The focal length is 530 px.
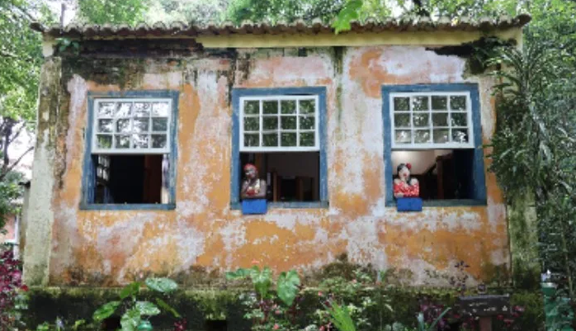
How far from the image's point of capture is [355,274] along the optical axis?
7.05 m

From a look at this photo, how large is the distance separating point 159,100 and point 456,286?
4.88 metres

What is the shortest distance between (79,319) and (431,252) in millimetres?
4847

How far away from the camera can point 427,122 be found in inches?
286

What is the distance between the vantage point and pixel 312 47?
24.8ft

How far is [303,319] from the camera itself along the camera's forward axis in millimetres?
7022

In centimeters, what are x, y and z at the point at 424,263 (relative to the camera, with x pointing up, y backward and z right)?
(-132, -707, 184)

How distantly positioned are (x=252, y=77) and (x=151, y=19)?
1876 cm

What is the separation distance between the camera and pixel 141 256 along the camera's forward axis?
24.2ft

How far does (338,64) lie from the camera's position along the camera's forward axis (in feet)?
24.6

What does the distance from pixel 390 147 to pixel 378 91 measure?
2.71 ft

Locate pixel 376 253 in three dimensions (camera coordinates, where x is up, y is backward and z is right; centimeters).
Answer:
(-120, -715, 121)

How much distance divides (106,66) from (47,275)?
10.1 ft

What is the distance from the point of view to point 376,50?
7497mm

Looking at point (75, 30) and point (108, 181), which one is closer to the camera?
point (75, 30)

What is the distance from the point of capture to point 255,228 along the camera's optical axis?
288 inches

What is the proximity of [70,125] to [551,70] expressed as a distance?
6.43m

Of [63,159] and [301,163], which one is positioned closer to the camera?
[63,159]

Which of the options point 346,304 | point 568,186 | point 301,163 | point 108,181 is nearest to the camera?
point 568,186

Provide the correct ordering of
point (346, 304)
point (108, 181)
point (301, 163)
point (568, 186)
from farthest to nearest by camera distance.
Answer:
point (301, 163) > point (108, 181) > point (346, 304) > point (568, 186)

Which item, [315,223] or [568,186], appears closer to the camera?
[568,186]

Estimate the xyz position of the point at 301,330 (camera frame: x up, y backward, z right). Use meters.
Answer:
(-1.91, -6.11, 0.16)

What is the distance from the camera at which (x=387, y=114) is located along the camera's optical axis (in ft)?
24.1
